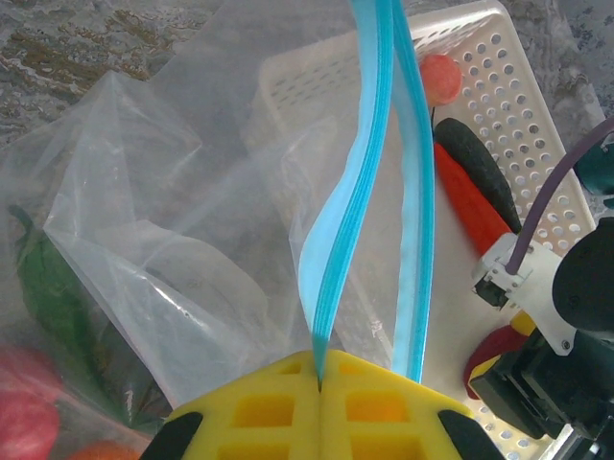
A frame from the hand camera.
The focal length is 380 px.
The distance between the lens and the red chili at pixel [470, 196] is 0.363 m.
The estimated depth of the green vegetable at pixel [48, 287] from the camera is 0.229 m.
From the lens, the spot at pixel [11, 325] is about 0.218 m away.
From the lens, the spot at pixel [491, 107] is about 0.364 m away.
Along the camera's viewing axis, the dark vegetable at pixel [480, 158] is 0.360 m out.
